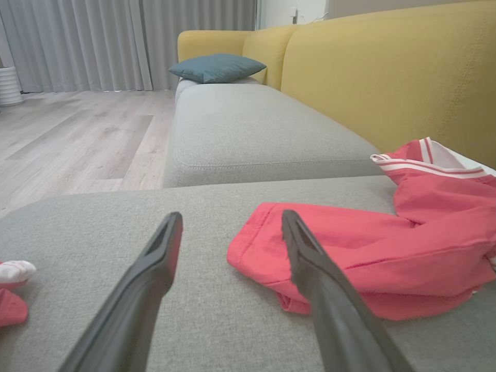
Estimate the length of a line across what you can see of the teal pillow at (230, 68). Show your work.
Actual span ≈ 63.9 cm
Opposite edges: (169, 68), (264, 68)
Span in the image = 264 - 169 = 95 px
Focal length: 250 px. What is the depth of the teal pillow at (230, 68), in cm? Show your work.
Distance = focal length * actual span / span in the image = 250 * 63.9 / 95 = 168.2 cm
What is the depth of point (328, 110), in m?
0.973
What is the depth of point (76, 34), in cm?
298.5
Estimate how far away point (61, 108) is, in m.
2.465
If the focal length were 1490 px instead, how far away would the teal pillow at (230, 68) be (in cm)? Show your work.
Distance = focal length * actual span / span in the image = 1490 * 63.9 / 95 = 1002.2 cm
